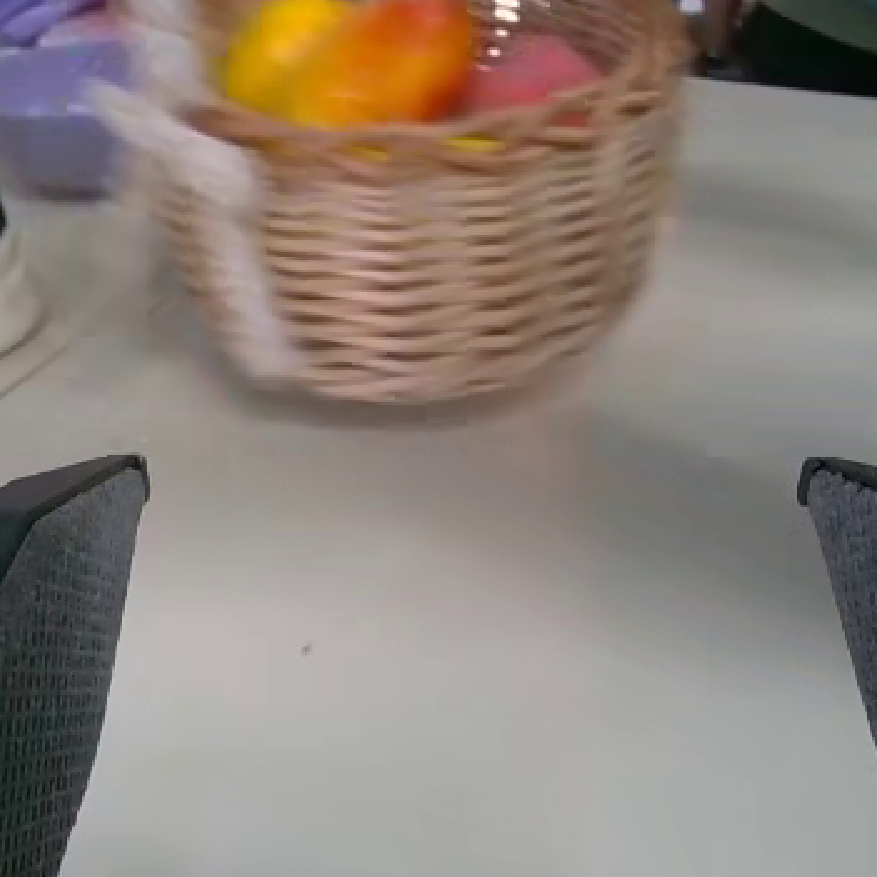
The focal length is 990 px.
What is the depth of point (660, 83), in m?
0.292
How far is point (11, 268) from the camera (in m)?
0.405
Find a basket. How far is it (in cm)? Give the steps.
Position in the image: (423, 266)
Edges: (152, 202), (678, 124)
Span in the image = √((678 - 152)² + (202 - 124)²) = 532 px
True span ≈ 16.2 cm
Distance from the camera = focal length · true span / span in the image = 990 · 16.2 / 532 = 30.1 cm
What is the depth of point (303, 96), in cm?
35.3
